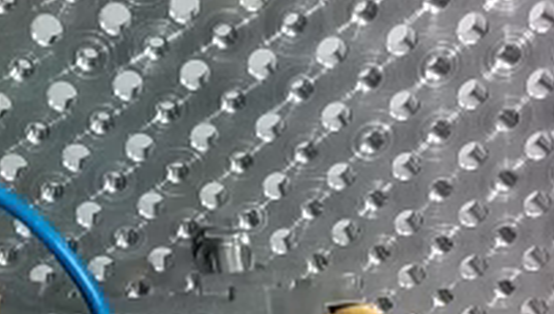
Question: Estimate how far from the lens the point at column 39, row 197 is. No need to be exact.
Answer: ~0.25 m.

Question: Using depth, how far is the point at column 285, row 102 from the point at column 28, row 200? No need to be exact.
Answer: ~0.09 m.

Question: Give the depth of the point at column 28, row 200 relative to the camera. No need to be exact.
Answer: ~0.25 m.

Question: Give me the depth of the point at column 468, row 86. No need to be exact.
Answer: ~0.26 m.

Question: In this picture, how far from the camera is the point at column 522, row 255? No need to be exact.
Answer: ~0.28 m.

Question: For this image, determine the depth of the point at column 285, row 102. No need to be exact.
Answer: ~0.25 m.

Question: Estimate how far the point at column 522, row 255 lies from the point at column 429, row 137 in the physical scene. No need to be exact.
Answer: ~0.05 m.

